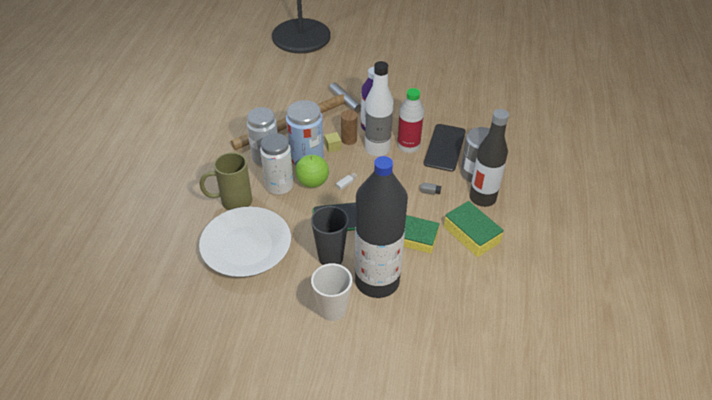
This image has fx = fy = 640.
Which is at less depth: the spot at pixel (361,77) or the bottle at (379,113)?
bottle at (379,113)
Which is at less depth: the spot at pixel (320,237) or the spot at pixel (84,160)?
spot at pixel (320,237)
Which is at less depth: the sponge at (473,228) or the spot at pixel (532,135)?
sponge at (473,228)
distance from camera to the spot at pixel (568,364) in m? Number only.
1.1
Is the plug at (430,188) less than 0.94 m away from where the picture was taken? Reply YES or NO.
NO
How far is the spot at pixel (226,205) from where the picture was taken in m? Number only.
1.4
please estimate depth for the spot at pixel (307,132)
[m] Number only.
1.4
